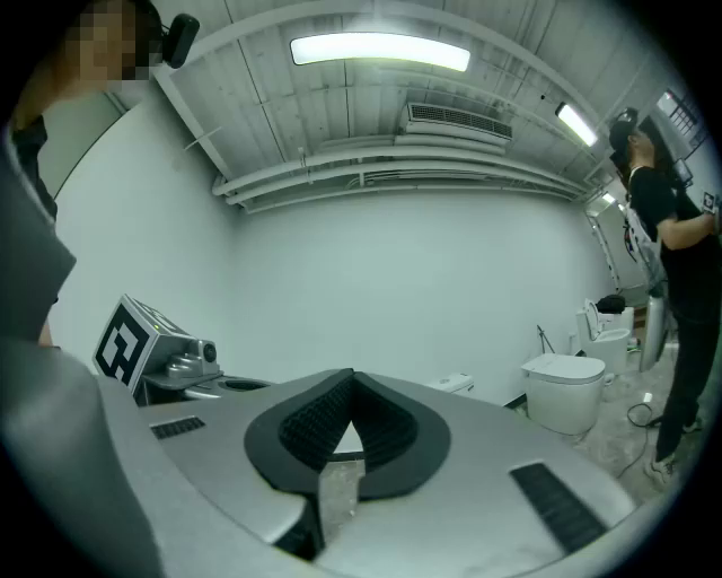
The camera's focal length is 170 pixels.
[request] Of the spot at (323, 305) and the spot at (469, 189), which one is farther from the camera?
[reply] the spot at (469, 189)
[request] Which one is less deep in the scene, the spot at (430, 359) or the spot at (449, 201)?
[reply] the spot at (430, 359)
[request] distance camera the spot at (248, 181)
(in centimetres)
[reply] ~122 centimeters
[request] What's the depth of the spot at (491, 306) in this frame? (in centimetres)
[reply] ~138 centimeters
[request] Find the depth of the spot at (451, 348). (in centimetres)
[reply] ~130 centimeters
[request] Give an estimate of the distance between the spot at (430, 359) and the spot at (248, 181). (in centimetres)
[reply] ~218 centimeters
